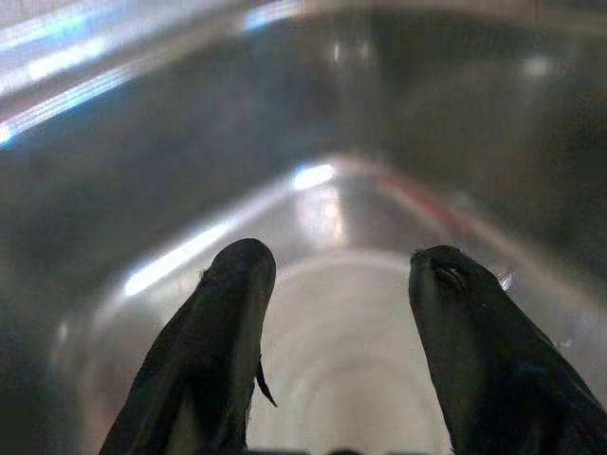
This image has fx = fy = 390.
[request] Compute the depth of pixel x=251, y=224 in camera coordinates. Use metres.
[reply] approx. 0.33 metres
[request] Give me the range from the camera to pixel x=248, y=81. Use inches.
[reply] approx. 11 inches
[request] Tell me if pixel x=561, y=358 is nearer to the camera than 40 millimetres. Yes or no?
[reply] no
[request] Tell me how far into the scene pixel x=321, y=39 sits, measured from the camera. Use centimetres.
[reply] approx. 28 centimetres
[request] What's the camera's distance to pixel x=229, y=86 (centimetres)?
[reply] approx. 28 centimetres
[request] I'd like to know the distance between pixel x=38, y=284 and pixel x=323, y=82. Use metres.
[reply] approx. 0.24 metres
